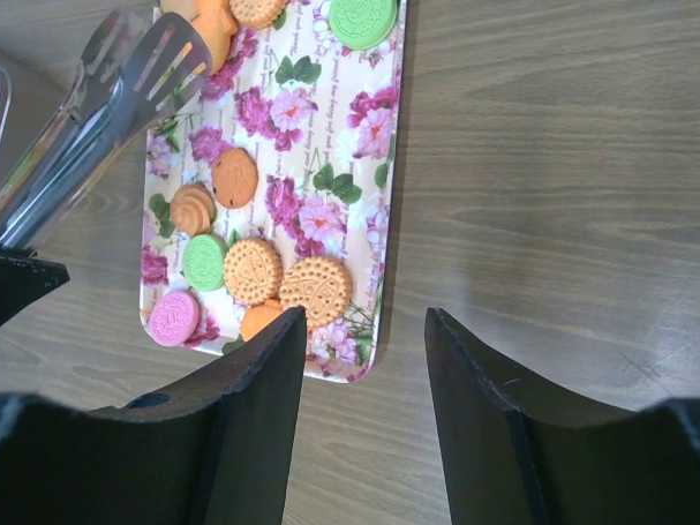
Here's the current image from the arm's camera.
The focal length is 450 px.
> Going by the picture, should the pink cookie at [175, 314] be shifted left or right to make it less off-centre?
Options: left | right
right
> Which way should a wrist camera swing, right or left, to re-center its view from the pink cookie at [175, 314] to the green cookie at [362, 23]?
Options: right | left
right
